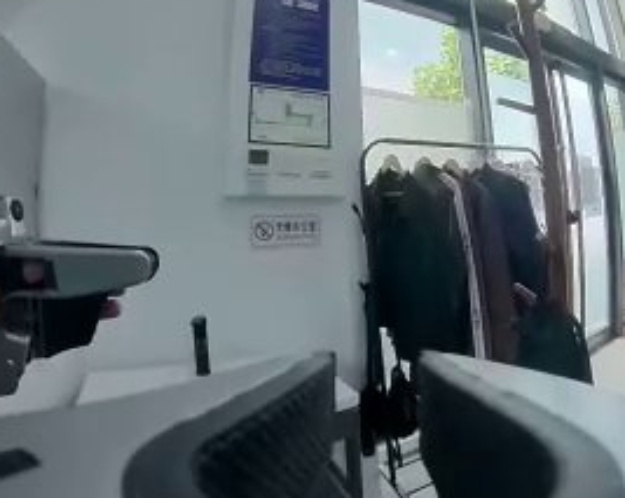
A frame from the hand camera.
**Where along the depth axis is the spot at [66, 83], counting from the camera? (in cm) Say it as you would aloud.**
Ninety-nine centimetres

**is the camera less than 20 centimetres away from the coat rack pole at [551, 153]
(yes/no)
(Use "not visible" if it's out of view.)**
No

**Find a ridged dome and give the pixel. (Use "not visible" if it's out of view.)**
not visible

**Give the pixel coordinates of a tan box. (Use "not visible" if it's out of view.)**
not visible

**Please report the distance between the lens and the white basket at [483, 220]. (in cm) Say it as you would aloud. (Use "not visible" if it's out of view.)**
not visible

